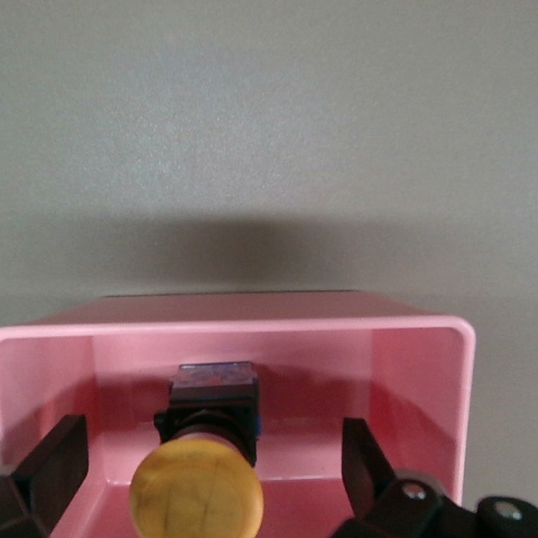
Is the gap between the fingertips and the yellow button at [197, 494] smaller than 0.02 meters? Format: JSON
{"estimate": false}
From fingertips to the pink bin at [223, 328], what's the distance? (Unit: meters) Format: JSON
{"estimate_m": 0.056}
